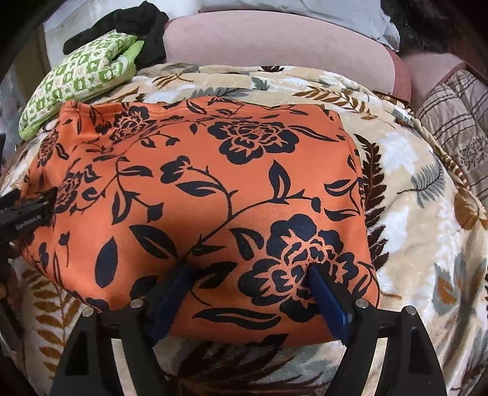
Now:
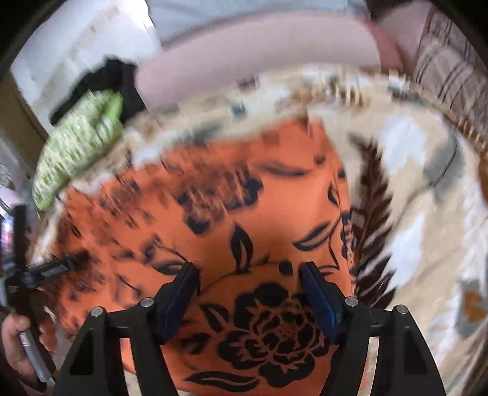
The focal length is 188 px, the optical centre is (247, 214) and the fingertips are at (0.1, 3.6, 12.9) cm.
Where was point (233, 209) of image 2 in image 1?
[272, 151]
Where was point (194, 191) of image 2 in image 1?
[231, 130]
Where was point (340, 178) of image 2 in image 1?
[355, 155]
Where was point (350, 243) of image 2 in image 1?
[363, 201]
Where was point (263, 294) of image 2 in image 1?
[297, 225]
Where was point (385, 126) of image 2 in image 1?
[387, 138]
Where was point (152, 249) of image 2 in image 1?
[179, 170]
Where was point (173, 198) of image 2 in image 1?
[207, 131]
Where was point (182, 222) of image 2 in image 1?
[218, 151]
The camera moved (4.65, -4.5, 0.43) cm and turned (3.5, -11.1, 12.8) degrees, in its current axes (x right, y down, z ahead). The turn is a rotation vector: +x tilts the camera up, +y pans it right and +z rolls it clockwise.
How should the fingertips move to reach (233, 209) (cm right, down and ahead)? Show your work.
In image 1: (272, 151)
Lens distortion: small
Corrected for the turn = (272, 151) rotated by (-3.5, 11.1, -12.8) degrees = (295, 153)
Parallax in x = 295 - 233 = 62 px
Pixels from centre = 295 - 247 = 48 px
Depth = (focal length * move right - pixels from centre * move ahead) / parallax = (188 * 4.65 - 48 * 0.43) / 62 = (874.2 - 20.64) / 62 = 853.56 / 62 = 13.8 cm
Right of the camera = (x - centre x) * depth / focal length = (233 - 247) * 13.8 / 188 = -1.0 cm
Down from the camera = (y - centre y) * depth / focal length = (209 - 214) * 13.8 / 188 = -0.4 cm
Offset = (right, down, depth) - fingertips = (-1.0, -0.4, 13.8) - (0.1, 3.6, 12.9) = (-1.1, -4.0, 0.9) cm
Would the fingertips close on that exact spot? no
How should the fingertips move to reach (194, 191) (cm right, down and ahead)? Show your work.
In image 1: (231, 130)
Lens distortion: small
Corrected for the turn = (231, 130) rotated by (-3.5, 11.1, -12.8) degrees = (251, 145)
Parallax in x = 251 - 194 = 57 px
Pixels from centre = 251 - 247 = 4 px
Depth = (focal length * move right - pixels from centre * move ahead) / parallax = (188 * 4.65 - 4 * 0.43) / 57 = (874.2 - 1.72) / 57 = 872.48 / 57 = 15.3 cm
Right of the camera: about -4.5 cm
Down from the camera: about -2.0 cm
Offset = (right, down, depth) - fingertips = (-4.5, -2.0, 15.3) - (0.1, 3.6, 12.9) = (-4.6, -5.6, 2.4) cm
Would the fingertips close on that exact spot? no
